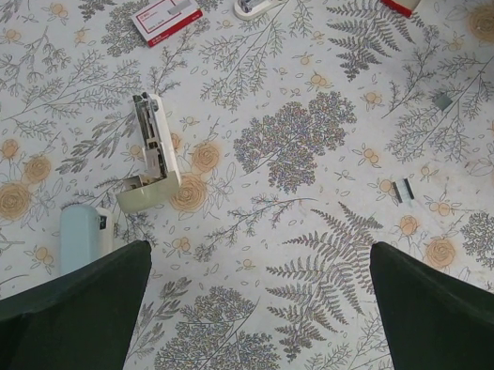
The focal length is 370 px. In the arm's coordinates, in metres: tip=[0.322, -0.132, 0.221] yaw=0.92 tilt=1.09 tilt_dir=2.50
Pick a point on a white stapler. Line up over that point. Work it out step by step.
White stapler: pixel (146, 191)
Where the gripper would land: (267, 268)
Offset right in the image ≈ -0.081 m
Offset up in the image ≈ 0.049 m
Image right, in the arm's axes = (cos(yaw), sin(yaw)) = (cos(0.92), sin(0.92)) = (0.606, 0.796)
Image up, in the arm's axes = (-sin(yaw), cos(yaw)) = (-0.796, 0.606)
Move = offset right * image right + offset up * image up = -0.081 * (0.606, 0.796) + 0.049 * (-0.796, 0.606) = (-0.088, -0.035) m
Goal = tip + move = (0.322, -0.132) + (-0.088, -0.035) = (0.234, -0.167) m
Length of the move = sqrt((-0.088)^2 + (-0.035)^2) = 0.095 m
Lined up to begin with (within 0.02 m)? 0.095 >= 0.02, so no
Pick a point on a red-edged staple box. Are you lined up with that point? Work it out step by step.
Red-edged staple box: pixel (162, 19)
Where the gripper would land: (267, 268)
Offset right in the image ≈ -0.110 m
Offset up in the image ≈ 0.260 m
Image right, in the arm's axes = (cos(yaw), sin(yaw)) = (cos(0.92), sin(0.92)) = (0.606, 0.796)
Image up, in the arm's axes = (-sin(yaw), cos(yaw)) = (-0.796, 0.606)
Move = offset right * image right + offset up * image up = -0.110 * (0.606, 0.796) + 0.260 * (-0.796, 0.606) = (-0.274, 0.070) m
Goal = tip + move = (0.322, -0.132) + (-0.274, 0.070) = (0.048, -0.062) m
Length of the move = sqrt((-0.274)^2 + 0.070^2) = 0.283 m
Lined up (within 0.02 m)? 0.283 >= 0.02, so no
